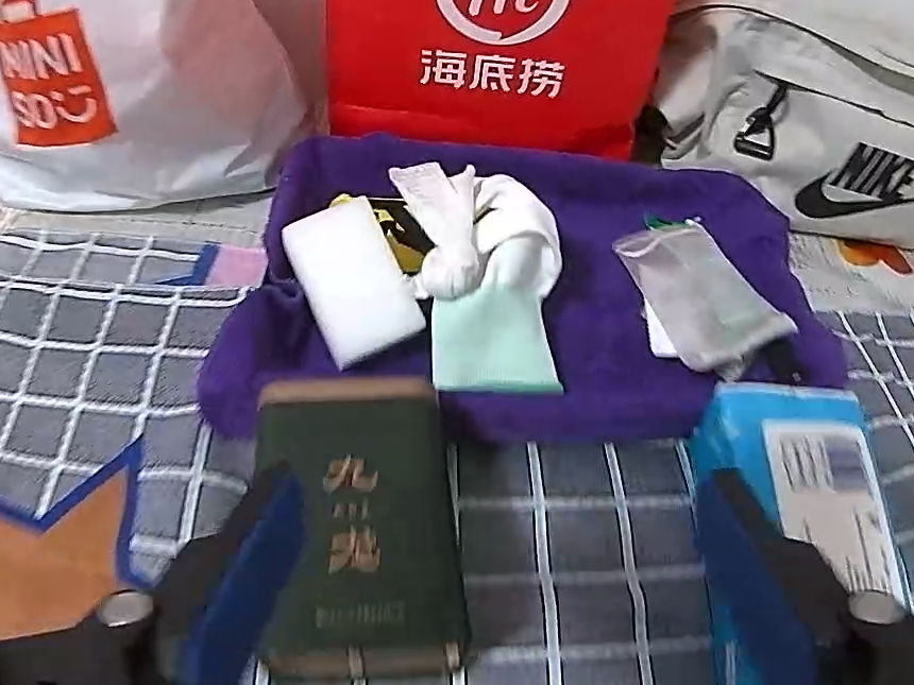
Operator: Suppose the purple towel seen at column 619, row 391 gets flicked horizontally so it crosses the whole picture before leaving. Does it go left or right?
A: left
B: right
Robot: A
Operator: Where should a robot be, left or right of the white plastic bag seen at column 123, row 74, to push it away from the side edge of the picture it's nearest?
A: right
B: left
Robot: B
